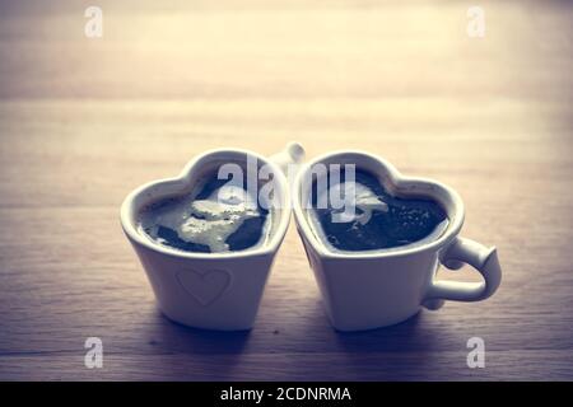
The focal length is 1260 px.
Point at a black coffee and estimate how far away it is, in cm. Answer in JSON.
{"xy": [374, 218], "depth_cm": 64.0}
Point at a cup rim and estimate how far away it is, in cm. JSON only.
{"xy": [395, 182], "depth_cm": 65.6}
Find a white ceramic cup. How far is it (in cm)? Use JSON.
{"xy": [394, 269], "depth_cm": 60.9}
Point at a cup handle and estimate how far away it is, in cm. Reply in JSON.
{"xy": [461, 288], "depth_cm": 64.2}
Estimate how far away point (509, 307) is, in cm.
66.6
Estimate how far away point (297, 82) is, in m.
0.841
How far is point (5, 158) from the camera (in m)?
0.768
